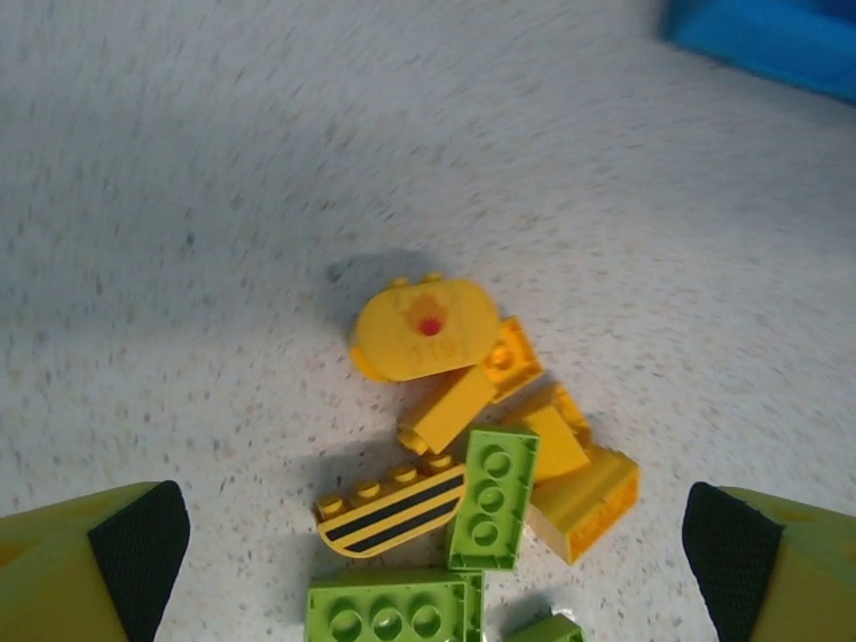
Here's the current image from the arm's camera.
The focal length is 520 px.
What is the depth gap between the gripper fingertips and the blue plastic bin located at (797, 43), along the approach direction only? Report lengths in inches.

10.5 inches

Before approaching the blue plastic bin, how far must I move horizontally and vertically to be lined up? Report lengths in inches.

right 8.0 inches; up 3.1 inches

